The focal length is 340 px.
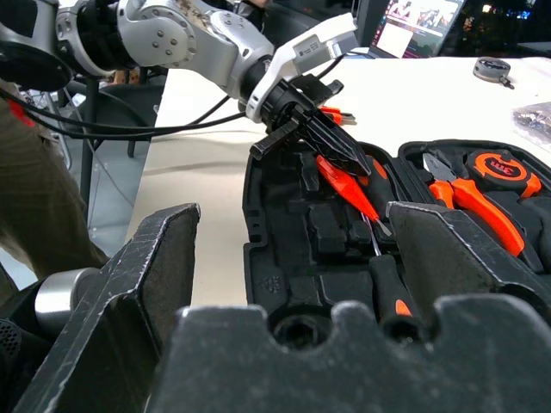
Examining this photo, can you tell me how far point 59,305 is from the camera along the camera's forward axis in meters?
0.356

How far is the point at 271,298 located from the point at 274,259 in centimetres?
3.4

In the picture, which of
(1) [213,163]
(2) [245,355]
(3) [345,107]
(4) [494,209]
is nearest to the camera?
(2) [245,355]

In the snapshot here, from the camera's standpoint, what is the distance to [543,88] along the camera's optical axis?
600 millimetres

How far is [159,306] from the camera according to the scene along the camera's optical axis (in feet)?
0.216

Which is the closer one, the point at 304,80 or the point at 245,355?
the point at 245,355

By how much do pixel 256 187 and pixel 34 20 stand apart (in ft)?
0.705

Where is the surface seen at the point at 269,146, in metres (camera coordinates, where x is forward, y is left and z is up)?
(0.285, 0.000, 0.049)

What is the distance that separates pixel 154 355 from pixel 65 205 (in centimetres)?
78.9

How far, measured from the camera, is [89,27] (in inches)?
10.86

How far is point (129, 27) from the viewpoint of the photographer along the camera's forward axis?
10.58 inches

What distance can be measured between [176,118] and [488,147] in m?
0.371

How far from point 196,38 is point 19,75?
0.147 m

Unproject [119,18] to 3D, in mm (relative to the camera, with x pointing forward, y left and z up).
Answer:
(267, 119, 148)

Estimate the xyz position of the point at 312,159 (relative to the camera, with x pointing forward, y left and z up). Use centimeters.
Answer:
(31.6, -3.9, 4.2)

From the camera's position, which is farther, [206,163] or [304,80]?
[206,163]

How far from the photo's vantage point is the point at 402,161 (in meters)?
0.332

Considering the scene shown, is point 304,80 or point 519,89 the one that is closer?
point 304,80

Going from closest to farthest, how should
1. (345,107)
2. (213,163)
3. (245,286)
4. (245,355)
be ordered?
(245,355) < (245,286) < (213,163) < (345,107)

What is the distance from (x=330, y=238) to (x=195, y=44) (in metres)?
0.194

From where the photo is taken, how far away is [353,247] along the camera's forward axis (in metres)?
0.259

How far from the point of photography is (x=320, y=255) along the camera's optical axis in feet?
0.825

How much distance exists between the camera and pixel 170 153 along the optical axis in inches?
15.13
